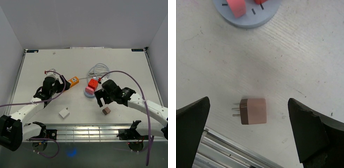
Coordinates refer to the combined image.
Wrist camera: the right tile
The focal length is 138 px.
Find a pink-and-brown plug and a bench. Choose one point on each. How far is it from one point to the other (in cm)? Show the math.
Pink-and-brown plug: at (253, 111), depth ≈ 23.1 cm
Bench: at (317, 52), depth ≈ 22.4 cm
Difference across the image ≈ 14.3 cm
Depth difference = 23.1 - 22.4 = 0.7 cm
Total distance = sqrt(difference across the image^2 + depth difference^2) = sqrt(14.3^2 + 0.7^2) = 14.3 cm
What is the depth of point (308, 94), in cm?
24.5
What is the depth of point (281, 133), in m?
0.270
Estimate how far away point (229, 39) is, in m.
0.226
